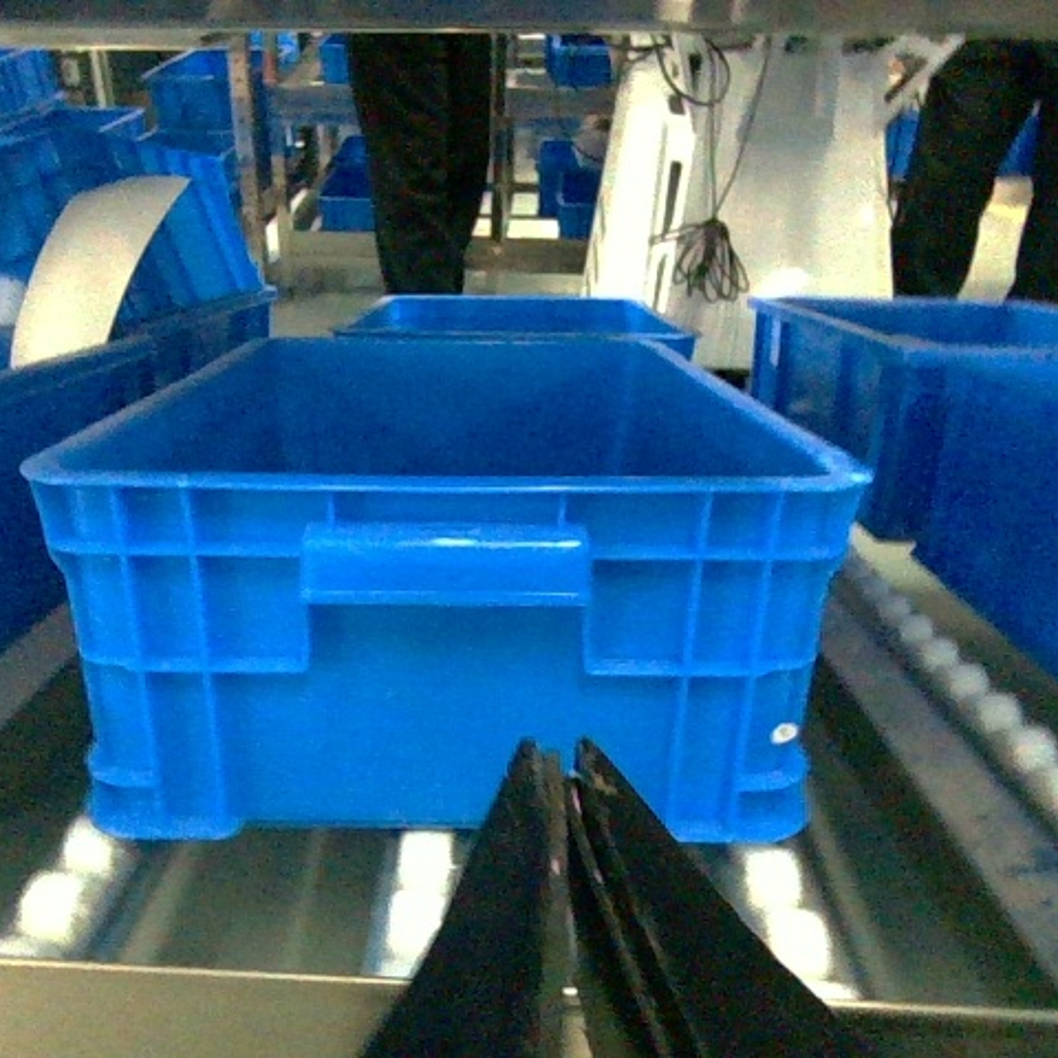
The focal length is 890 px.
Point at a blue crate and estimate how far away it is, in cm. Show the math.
Position in the image: (358, 563)
Edge pixels: (68, 586), (824, 591)
Span in the image = √((824 - 68)² + (591 - 586)²) = 756 px
Real span ≈ 29.4 cm
Depth = focal length · real span / span in the image = 890 · 29.4 / 756 = 34.6 cm
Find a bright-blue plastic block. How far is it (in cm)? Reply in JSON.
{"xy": [1039, 530], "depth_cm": 55.9}
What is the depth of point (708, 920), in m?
0.073
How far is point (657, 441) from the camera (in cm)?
65.2
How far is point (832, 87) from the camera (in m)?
1.458
